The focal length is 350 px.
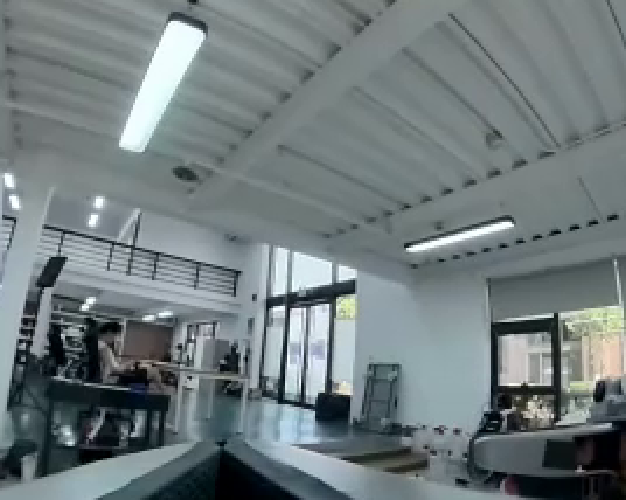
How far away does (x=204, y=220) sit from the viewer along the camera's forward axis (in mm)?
3684

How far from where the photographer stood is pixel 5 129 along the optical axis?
83.73 inches

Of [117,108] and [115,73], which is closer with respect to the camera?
[115,73]

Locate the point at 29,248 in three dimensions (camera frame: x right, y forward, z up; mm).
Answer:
(-2444, 2427, 40)

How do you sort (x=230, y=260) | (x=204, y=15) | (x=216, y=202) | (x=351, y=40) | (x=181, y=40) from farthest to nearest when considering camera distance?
(x=230, y=260), (x=216, y=202), (x=351, y=40), (x=204, y=15), (x=181, y=40)

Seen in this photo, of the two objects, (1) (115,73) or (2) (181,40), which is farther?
(1) (115,73)

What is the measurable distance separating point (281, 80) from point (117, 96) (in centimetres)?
117.4

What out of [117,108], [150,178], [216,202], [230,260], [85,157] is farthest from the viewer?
[230,260]

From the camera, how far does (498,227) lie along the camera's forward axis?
333.2 centimetres

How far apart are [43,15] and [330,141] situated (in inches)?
85.06

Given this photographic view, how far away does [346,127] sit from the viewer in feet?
8.567

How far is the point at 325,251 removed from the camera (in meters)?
4.718

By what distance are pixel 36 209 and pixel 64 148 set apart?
63.6 centimetres

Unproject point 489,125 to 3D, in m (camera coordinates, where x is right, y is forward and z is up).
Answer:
(1.299, 2.508, 0.893)

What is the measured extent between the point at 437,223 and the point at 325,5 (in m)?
2.993

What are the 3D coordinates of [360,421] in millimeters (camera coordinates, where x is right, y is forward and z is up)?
(897, 5680, -2852)

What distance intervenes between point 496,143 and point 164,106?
2403mm

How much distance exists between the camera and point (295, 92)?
222.8 cm

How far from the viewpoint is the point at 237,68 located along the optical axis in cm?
203.1

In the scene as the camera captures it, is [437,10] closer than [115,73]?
Yes

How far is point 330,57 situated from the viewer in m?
1.982

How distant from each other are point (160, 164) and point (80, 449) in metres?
2.718

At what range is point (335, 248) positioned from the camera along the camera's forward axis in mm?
4814
